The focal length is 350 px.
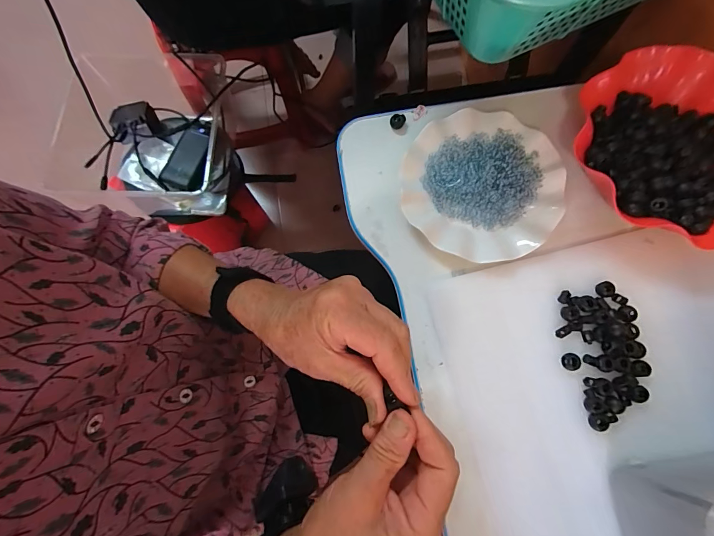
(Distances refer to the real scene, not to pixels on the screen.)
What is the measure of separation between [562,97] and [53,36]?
87.69 inches

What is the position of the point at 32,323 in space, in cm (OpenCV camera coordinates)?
(-20.2, 3.4, 22.0)

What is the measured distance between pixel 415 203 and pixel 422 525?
30.1 cm

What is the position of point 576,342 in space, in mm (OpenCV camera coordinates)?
(232, 79, 374)

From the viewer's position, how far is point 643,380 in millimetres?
360

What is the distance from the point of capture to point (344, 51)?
861 mm

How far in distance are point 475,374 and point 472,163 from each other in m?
0.240

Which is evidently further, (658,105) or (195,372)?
(658,105)

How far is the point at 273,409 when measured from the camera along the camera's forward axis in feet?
1.336

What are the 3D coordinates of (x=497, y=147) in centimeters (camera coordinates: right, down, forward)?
(16.5, -14.1, 41.6)

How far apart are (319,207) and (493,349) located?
85.8cm

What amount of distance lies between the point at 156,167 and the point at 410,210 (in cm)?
64.6

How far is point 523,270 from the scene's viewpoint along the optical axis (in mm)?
395

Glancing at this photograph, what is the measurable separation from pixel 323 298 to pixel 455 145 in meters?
0.295

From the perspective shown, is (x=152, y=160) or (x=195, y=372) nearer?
(x=195, y=372)

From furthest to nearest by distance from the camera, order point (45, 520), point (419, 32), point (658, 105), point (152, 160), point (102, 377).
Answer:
point (152, 160) > point (419, 32) > point (658, 105) > point (102, 377) > point (45, 520)

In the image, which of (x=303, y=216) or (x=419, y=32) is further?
(x=303, y=216)

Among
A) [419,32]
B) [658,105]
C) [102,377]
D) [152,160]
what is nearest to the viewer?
[102,377]

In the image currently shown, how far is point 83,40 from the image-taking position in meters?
0.698

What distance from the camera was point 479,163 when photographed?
415 millimetres

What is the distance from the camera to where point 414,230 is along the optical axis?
411 millimetres

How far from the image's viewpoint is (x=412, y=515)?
0.689 feet

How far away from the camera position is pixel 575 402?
0.363 metres
